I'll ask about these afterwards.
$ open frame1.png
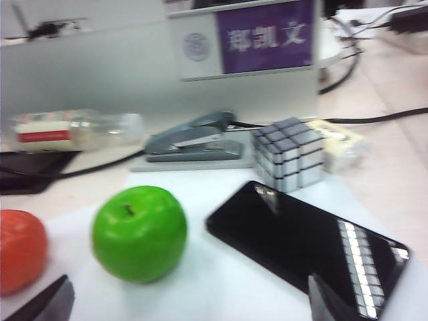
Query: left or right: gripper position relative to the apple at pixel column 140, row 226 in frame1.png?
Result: right
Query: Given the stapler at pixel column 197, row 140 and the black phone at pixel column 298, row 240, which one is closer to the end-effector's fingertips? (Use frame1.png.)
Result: the black phone
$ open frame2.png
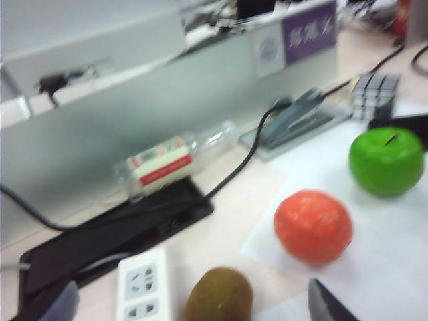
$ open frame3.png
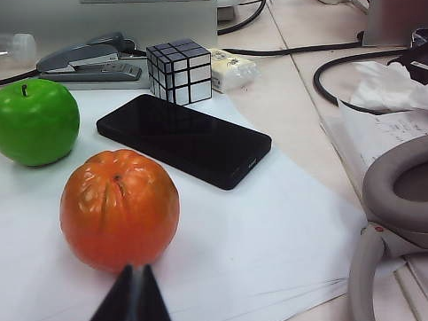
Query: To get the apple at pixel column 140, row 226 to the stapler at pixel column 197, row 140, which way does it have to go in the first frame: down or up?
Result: up
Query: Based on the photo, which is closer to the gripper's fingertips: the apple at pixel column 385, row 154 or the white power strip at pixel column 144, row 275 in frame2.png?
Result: the white power strip
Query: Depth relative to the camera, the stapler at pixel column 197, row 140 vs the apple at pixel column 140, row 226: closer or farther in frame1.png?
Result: farther
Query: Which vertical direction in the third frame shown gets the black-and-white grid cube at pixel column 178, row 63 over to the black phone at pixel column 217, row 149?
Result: down
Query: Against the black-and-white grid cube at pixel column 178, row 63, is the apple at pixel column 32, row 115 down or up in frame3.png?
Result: down
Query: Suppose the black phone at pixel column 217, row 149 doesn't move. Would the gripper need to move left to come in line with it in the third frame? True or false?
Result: false
